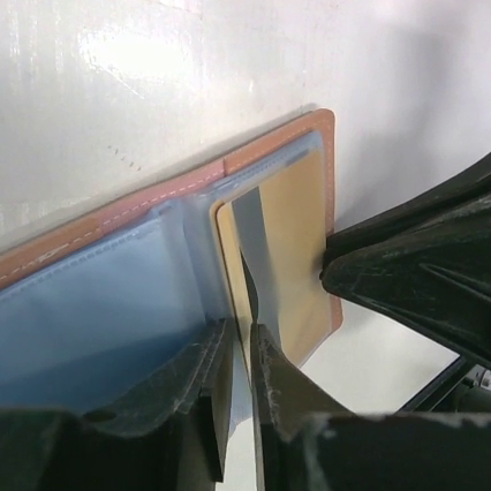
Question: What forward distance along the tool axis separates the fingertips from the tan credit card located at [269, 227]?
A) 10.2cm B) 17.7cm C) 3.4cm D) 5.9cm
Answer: C)

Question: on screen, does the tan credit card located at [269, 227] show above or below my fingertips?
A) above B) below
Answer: A)

